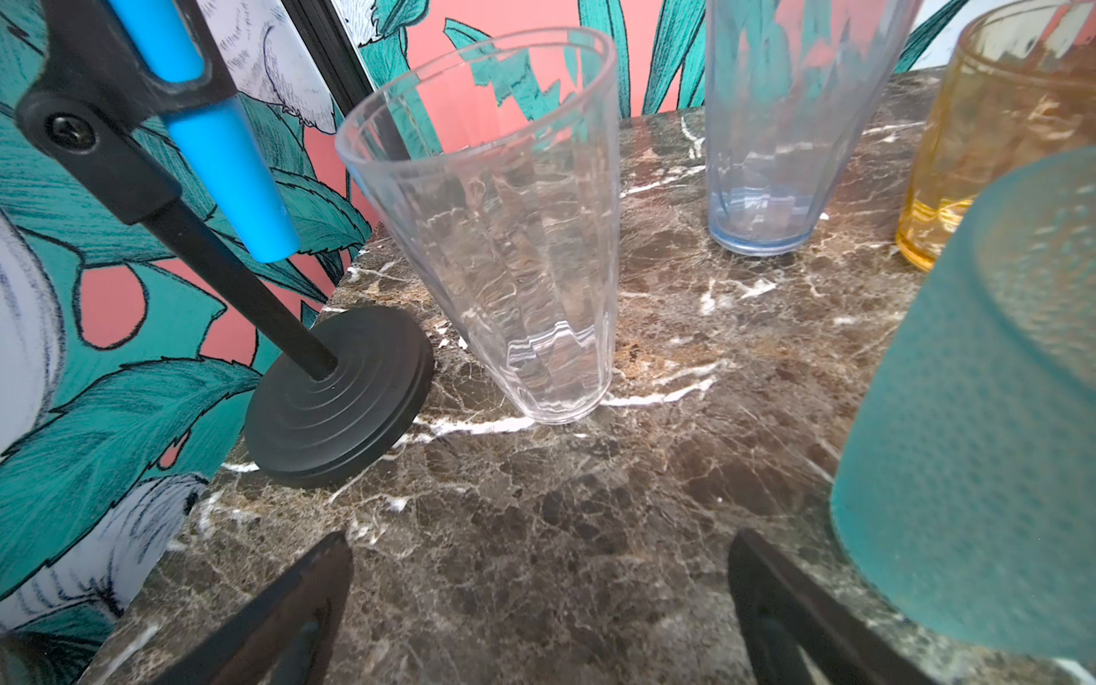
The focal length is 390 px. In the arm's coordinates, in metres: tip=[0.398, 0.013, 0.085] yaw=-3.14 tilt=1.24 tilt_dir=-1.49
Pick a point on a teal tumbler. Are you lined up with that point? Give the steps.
Teal tumbler: pixel (964, 500)
Where the gripper would land if lowered vertically: (575, 614)
Gap right in the image ≈ 0.091 m
Gap up in the image ≈ 0.001 m
Image right, in the arm's axes = (cos(yaw), sin(yaw)) = (cos(-3.14), sin(-3.14)) = (-1.000, -0.002)
Image up, in the arm's axes = (-sin(yaw), cos(yaw)) = (0.002, -1.000)
Move = gap right · image right + gap up · image up = 0.091 · (-1.000, -0.002) + 0.001 · (0.002, -1.000) = (-0.091, -0.001) m
New position = tip + move = (0.398, 0.013) + (-0.091, -0.001) = (0.307, 0.012) m
Distance to move = √((-0.091)² + (-0.001)²) = 0.091 m
Lined up (within 0.02 m)? 0.091 ≥ 0.02, so no
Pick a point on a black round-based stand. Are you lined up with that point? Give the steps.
Black round-based stand: pixel (325, 426)
Where the gripper would land if lowered vertically: (575, 614)
Gap right in the image ≈ -0.126 m
Gap up in the image ≈ 0.081 m
Image right, in the arm's axes = (cos(yaw), sin(yaw)) = (cos(-3.14), sin(-3.14)) = (-1.000, -0.002)
Image up, in the arm's axes = (-sin(yaw), cos(yaw)) = (0.002, -1.000)
Move = gap right · image right + gap up · image up = -0.126 · (-1.000, -0.002) + 0.081 · (0.002, -1.000) = (0.126, -0.081) m
New position = tip + move = (0.398, 0.013) + (0.126, -0.081) = (0.524, -0.068) m
Distance to move = √(0.126² + (-0.081)²) = 0.150 m
Lined up (within 0.02 m)? 0.150 ≥ 0.02, so no
